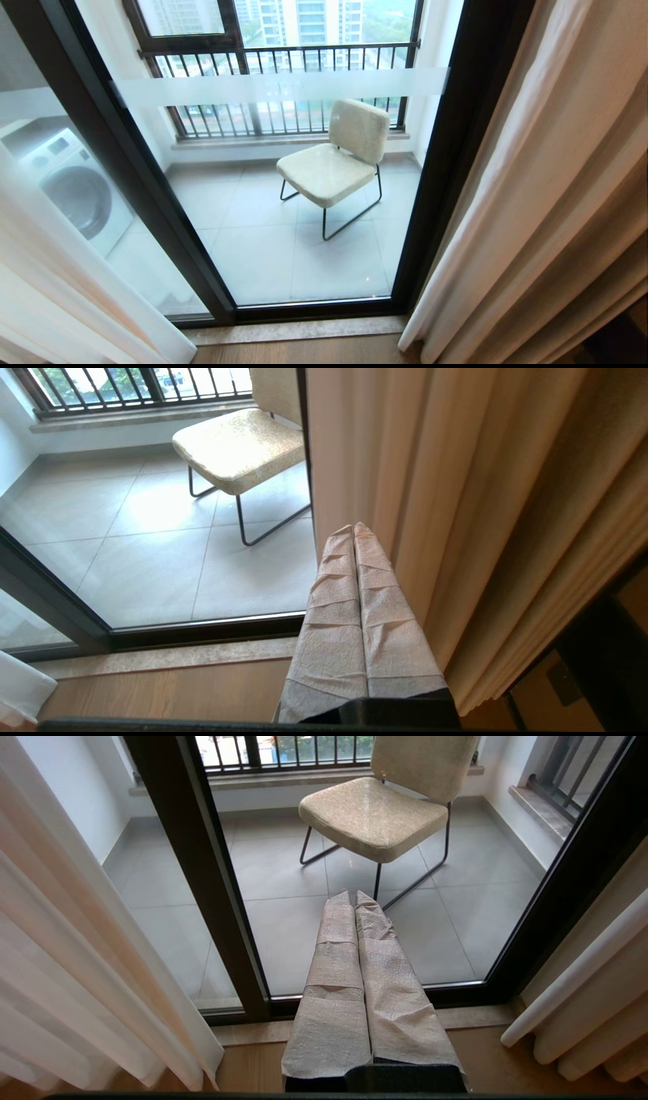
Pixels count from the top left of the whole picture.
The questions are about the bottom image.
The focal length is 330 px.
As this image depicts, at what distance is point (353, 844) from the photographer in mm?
1269

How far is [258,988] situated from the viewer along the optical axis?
1.01 metres

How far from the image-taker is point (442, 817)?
1298 mm

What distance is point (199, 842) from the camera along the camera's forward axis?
0.64 metres

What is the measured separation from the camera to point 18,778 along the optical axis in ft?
1.37

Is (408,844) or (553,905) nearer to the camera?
(553,905)

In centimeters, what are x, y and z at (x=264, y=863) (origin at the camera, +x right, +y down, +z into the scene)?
(-31.3, -33.9, 167.9)

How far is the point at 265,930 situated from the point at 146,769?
89.8cm

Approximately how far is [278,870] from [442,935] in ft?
2.70

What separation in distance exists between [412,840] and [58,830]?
1.06 m

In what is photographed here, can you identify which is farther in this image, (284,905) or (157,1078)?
(284,905)

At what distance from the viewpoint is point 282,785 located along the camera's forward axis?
1682mm

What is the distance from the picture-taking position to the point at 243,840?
1.82m

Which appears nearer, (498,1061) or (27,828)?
(27,828)

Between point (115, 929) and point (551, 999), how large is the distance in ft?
3.37

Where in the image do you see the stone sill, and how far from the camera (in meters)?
[481,1017], 1.152 meters

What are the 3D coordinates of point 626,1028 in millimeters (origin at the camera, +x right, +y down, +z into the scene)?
(747, 241, 833)

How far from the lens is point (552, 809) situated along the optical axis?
1377 mm
